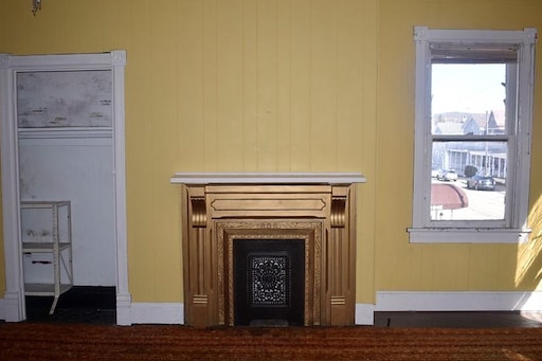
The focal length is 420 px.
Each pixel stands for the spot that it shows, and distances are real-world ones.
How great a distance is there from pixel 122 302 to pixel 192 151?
1242 millimetres

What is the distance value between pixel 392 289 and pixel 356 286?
0.51 metres

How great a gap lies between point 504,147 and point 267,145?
1959 mm

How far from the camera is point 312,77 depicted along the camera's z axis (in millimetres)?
3003

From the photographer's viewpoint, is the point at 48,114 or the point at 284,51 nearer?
the point at 284,51

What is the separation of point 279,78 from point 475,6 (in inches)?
66.2

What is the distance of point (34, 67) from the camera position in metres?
3.08

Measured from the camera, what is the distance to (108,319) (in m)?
3.26

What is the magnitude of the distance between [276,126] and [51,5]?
1.86m

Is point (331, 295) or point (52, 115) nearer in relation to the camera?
point (331, 295)

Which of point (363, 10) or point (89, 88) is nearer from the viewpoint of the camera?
point (363, 10)

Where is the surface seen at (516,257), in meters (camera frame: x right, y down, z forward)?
(1.98, 0.63, 3.38)

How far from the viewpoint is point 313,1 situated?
2.97m

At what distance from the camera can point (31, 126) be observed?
147 inches

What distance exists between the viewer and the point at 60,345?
2803 millimetres

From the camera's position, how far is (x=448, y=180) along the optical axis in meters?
3.43

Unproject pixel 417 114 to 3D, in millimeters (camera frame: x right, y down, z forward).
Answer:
(1159, -519, 3298)

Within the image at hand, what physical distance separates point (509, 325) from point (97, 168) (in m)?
3.66

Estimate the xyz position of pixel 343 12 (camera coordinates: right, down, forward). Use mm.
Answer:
(515, -1196, 2958)

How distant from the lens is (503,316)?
3.30 m

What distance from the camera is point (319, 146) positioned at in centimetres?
303
